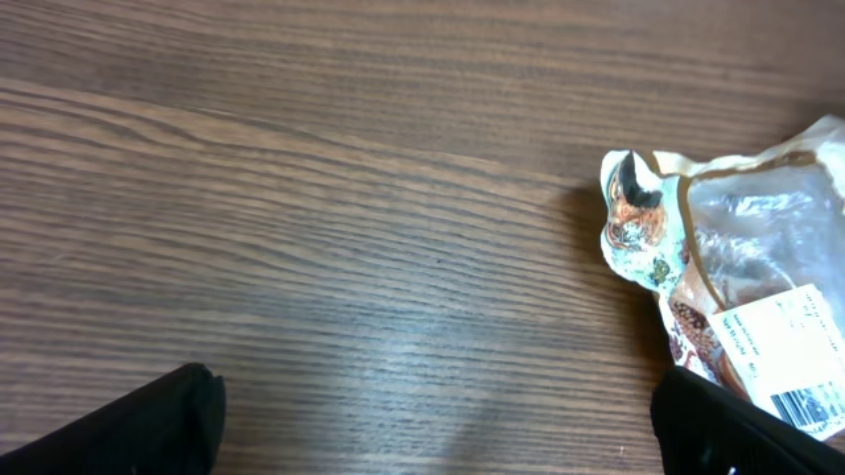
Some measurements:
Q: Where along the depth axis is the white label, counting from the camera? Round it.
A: 16 centimetres
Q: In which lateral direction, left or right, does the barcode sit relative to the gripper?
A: Right
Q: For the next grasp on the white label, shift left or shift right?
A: Right
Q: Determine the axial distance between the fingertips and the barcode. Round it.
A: 4 centimetres
